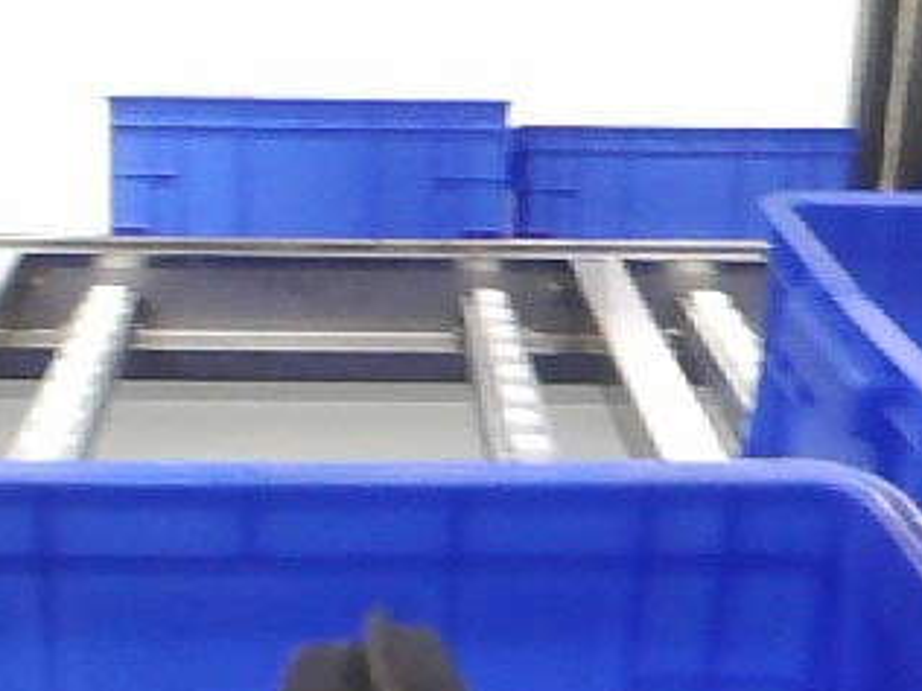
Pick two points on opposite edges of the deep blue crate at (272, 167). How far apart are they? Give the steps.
Physical size ≈ 34.4 cm
Edge pixels: (114, 165), (505, 171)
Apparent size = √((505 - 114)² + (171 - 165)²) = 391 px
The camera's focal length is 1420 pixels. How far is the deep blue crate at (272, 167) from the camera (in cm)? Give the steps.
Depth = focal length × physical size / apparent size = 1420 × 34.4 / 391 = 124.9 cm
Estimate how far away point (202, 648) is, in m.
0.474
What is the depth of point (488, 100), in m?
1.237
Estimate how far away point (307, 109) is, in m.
1.237
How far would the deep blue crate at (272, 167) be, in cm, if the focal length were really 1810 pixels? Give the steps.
Depth = focal length × physical size / apparent size = 1810 × 34.4 / 391 = 159.2 cm
